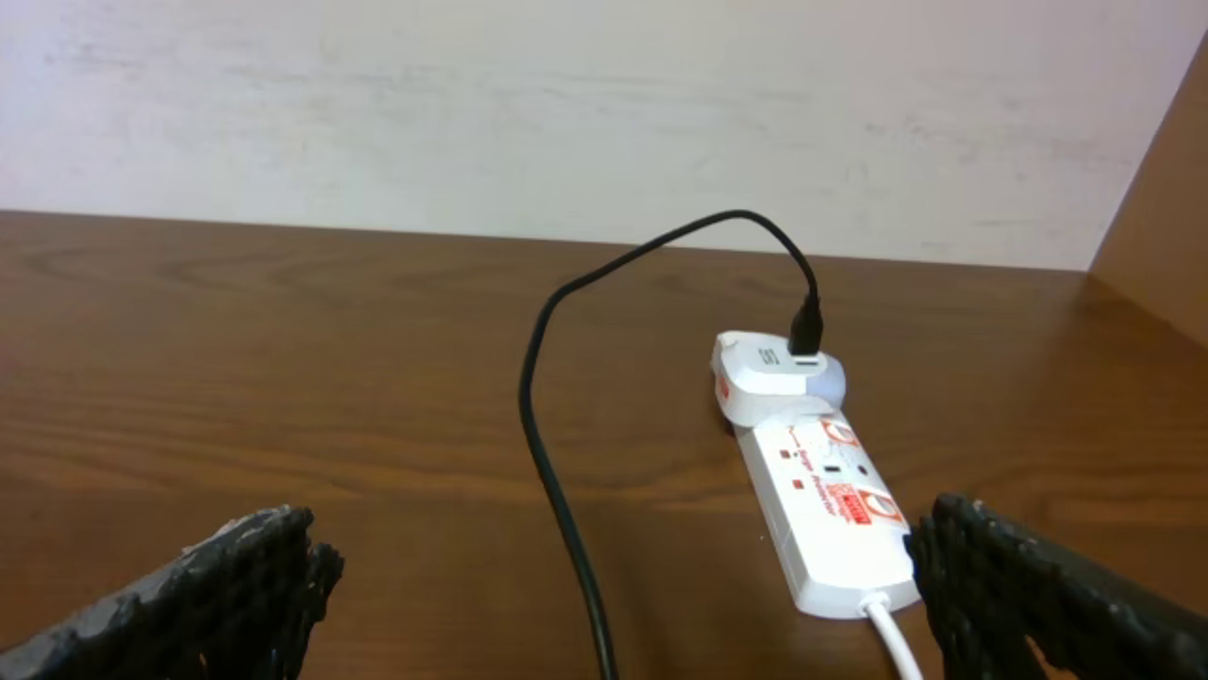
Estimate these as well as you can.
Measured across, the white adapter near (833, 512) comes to 2.5 in.
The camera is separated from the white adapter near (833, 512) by 11.6 in.
